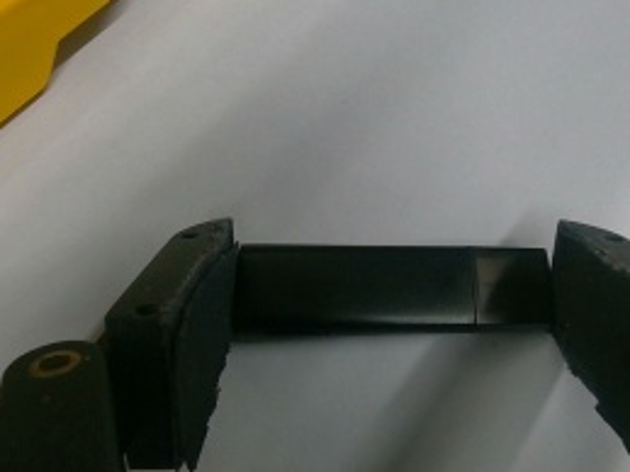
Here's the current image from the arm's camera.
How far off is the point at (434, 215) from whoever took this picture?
As far as I can tell, the point at (434, 215) is 118mm from the camera.

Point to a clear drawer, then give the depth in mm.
This photo doesn't show any clear drawer.

